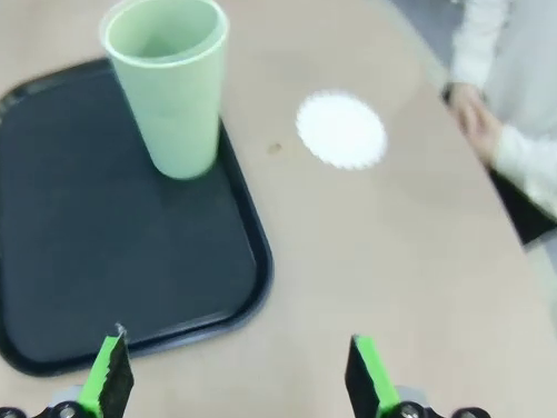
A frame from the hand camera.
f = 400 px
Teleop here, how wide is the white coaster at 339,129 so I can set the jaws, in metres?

0.106

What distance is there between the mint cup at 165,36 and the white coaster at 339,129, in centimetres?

21.5

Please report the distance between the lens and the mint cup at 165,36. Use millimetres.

295

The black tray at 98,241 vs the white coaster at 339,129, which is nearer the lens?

black tray

